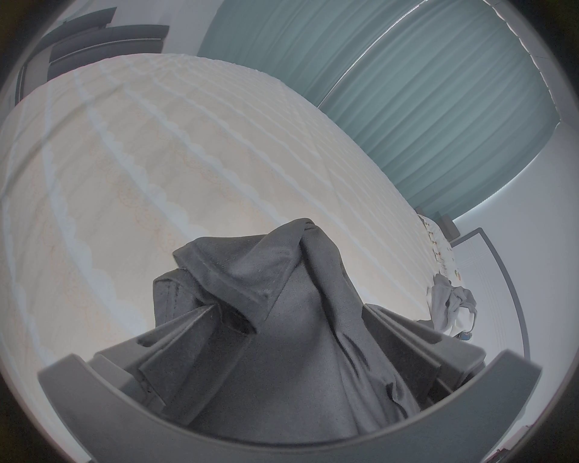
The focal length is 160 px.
what is distance of pixel (428, 202) to the camera
No need to be exact.
Answer:
~48in.
Which of these two is further from the camera: pixel (189, 209), pixel (422, 232)?
Answer:
Pixel (422, 232).
Is distance camera to pixel (387, 151) smaller than 30in? (Y/N)
Answer:
N.
